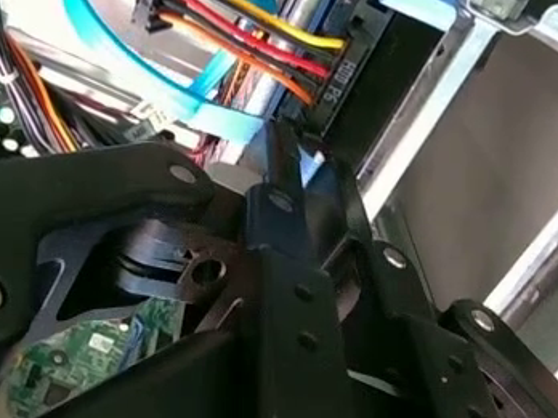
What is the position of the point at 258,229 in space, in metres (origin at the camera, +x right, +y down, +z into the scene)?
(-0.003, 0.004, 0.106)

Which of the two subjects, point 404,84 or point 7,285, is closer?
point 7,285

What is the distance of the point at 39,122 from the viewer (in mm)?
254

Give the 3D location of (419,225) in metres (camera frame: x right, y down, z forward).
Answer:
(0.063, 0.007, 0.289)

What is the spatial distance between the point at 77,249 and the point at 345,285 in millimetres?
52

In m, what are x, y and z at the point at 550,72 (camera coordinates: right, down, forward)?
(0.095, -0.048, 0.226)

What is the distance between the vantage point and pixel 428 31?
0.507 ft

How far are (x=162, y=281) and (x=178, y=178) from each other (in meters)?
0.018

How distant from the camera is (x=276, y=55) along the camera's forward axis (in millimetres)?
150

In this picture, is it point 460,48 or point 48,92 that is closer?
point 460,48

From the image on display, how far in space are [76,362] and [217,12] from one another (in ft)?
0.971

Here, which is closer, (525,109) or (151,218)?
(151,218)

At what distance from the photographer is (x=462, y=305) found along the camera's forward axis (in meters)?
0.122

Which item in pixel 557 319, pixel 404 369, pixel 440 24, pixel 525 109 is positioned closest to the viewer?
pixel 404 369

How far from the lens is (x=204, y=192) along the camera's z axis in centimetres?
11.0

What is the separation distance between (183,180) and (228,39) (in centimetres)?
5.1

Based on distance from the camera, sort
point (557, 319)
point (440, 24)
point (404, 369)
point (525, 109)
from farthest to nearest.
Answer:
1. point (525, 109)
2. point (557, 319)
3. point (440, 24)
4. point (404, 369)

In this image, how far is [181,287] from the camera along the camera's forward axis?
111mm

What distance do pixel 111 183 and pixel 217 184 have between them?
0.075 ft

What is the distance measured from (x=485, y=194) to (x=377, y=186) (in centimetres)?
8.8

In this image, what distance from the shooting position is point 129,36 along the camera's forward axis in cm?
30.3

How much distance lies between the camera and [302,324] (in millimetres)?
85

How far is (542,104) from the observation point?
0.734 feet
